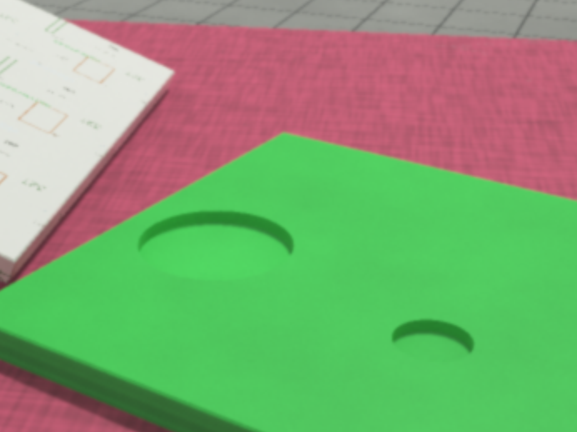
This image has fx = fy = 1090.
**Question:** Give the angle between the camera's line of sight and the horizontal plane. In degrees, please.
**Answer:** 25°

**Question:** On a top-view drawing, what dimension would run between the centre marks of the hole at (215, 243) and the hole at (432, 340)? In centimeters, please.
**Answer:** 6.7 cm

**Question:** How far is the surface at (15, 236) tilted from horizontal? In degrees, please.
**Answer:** 22°

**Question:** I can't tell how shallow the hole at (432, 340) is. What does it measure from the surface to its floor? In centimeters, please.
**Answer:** 0.3 cm

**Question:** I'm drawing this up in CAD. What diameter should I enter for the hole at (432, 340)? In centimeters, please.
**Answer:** 1.8 cm

